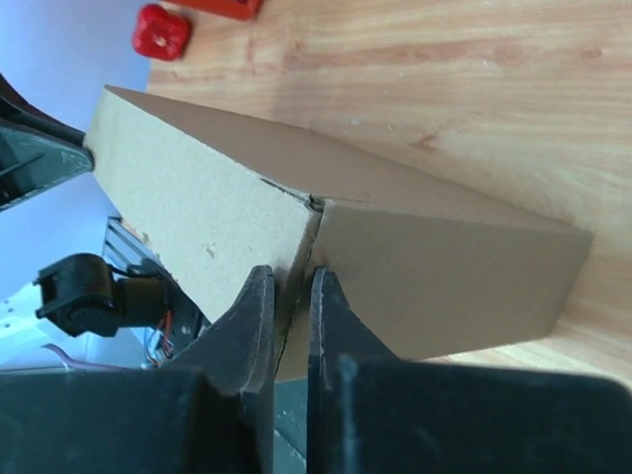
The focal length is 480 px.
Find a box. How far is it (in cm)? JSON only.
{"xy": [242, 192], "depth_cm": 16.2}
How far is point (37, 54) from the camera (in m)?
0.744
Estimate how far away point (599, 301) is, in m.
0.238
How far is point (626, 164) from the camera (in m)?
0.235
